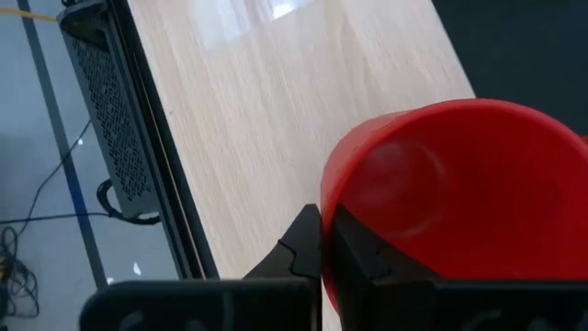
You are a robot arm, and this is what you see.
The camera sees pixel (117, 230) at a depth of 54.9 in.
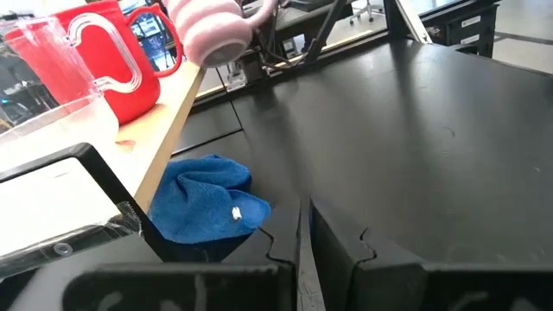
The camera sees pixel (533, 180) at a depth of 9.4 in.
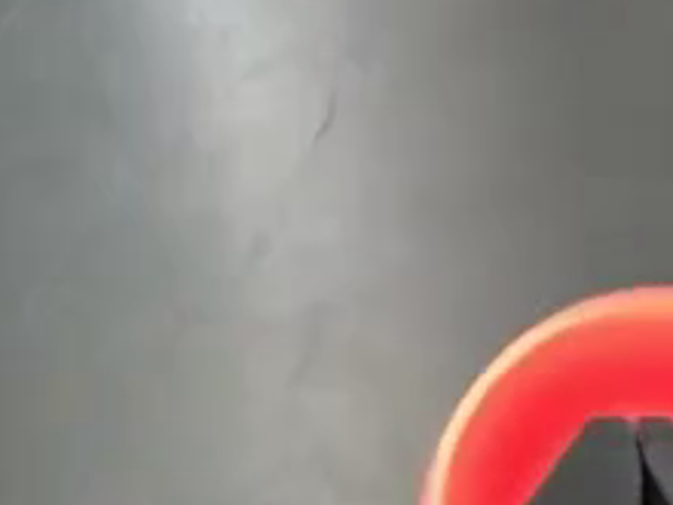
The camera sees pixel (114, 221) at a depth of 12.3 in.
